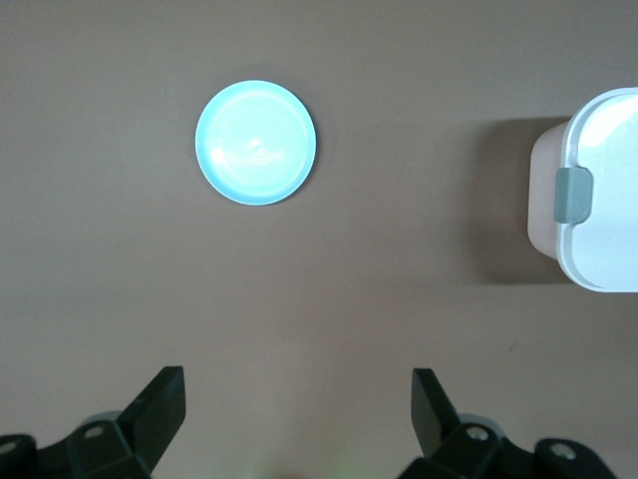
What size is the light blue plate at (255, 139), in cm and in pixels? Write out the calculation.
Physical size ≈ 18.4 cm
Edge pixels: (255, 81), (255, 205)
Size in pixels = 205 − 81 = 124 px
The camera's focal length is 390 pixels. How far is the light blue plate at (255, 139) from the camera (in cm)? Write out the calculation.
Distance = focal length × physical size / size in pixels = 390 × 18.4 / 124 = 57.9 cm
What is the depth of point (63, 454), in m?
0.101
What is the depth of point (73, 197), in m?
0.626
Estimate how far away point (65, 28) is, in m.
0.587
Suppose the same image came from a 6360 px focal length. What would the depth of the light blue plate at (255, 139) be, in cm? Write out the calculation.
Distance = focal length × physical size / size in pixels = 6360 × 18.4 / 124 = 943.7 cm
